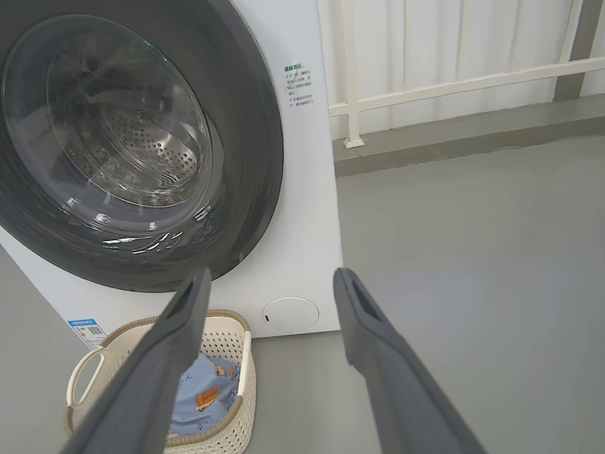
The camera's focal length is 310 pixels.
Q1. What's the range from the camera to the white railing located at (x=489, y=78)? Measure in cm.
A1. 118.5 centimeters.

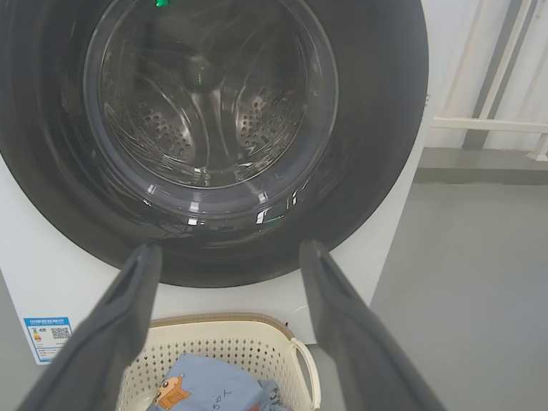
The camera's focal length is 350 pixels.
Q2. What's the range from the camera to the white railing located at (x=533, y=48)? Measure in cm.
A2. 138.0 centimeters.

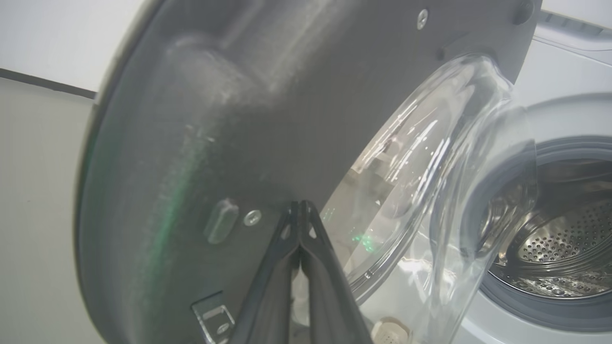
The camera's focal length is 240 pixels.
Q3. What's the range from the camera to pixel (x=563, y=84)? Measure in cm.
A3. 30.8 centimeters.

